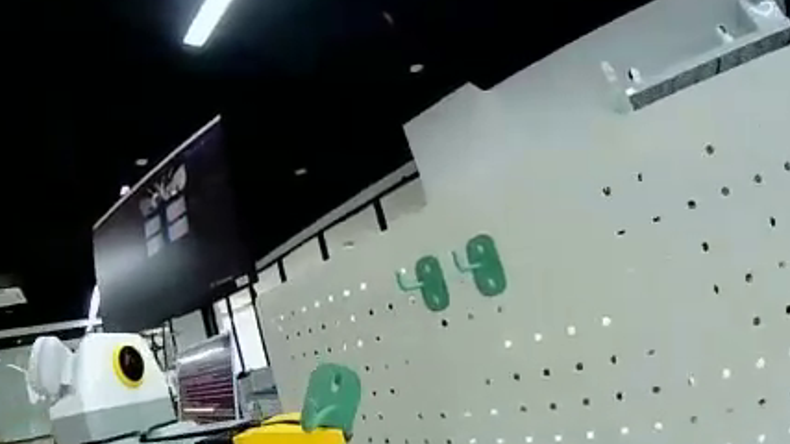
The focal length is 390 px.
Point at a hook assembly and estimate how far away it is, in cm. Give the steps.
Pixel: (330, 394)
Edges: (327, 428), (338, 362)
Size in the image = sqrt((338 - 327)**2 + (428 - 362)**2) = 67 px
Real size ~ 3.1 cm
Distance from the camera = focal length * real size / size in the image = 390 * 3.1 / 67 = 18.0 cm
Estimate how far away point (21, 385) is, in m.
4.311
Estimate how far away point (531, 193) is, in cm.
23.8
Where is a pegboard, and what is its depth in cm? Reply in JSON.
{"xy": [650, 324], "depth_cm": 18.4}
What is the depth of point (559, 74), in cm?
215.5
